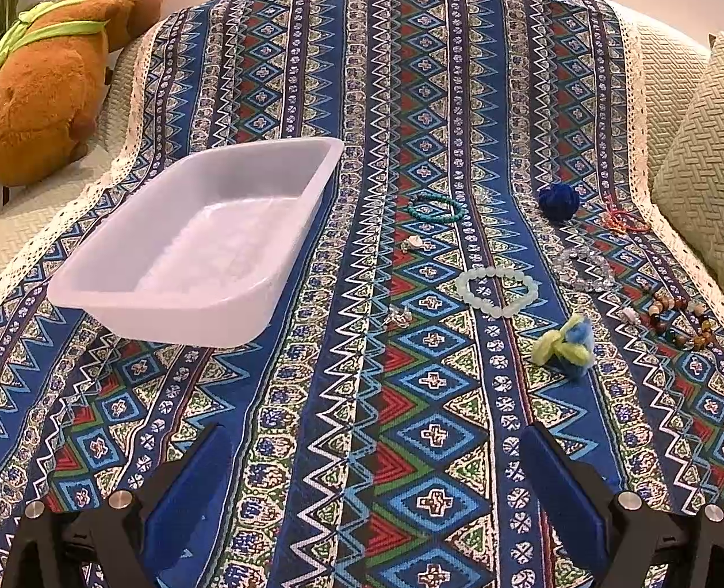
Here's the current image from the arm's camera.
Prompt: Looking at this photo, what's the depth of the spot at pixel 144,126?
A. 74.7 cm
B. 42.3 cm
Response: B

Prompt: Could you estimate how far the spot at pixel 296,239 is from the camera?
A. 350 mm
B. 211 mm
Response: B

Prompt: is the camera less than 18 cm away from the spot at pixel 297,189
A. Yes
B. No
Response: B

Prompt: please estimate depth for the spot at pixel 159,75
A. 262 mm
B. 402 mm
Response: B

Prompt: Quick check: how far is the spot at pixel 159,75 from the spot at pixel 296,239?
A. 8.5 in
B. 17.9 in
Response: B

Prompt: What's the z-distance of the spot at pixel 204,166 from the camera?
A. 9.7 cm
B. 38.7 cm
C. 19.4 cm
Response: B

